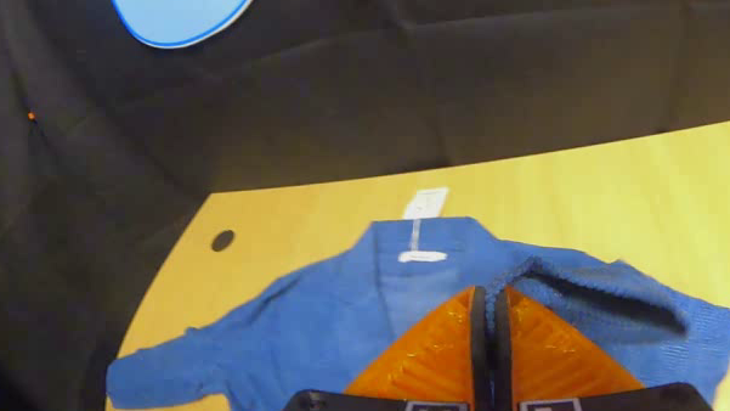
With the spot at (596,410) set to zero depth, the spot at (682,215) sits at 27.8 cm.
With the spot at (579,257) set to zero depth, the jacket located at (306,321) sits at 7.9 cm.
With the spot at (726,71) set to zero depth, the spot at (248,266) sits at 28.5 cm.
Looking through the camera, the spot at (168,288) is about 64.3 cm away.
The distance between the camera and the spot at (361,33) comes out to 43.9 cm.
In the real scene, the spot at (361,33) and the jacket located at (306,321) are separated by 39.6 cm, point to point.
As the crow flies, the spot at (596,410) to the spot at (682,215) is 42.0 cm.
